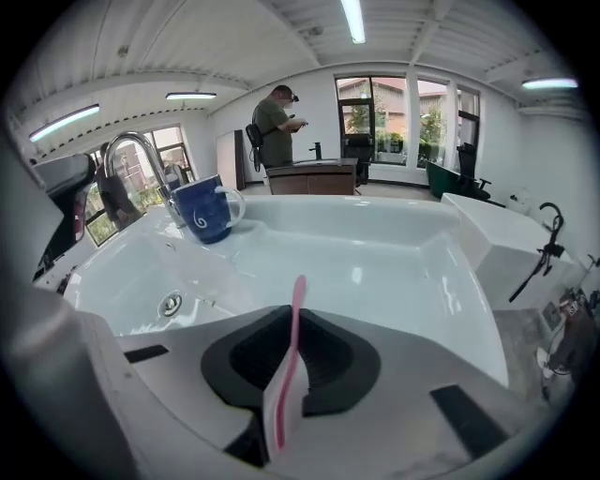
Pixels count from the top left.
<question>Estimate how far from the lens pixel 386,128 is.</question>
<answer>About 2.20 meters.</answer>
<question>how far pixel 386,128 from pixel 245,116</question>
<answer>Just about 3.31 meters.</answer>
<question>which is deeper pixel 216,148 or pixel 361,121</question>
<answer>Pixel 216,148 is the more distant one.</answer>
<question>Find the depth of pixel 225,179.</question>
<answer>Its depth is about 3.51 meters.</answer>
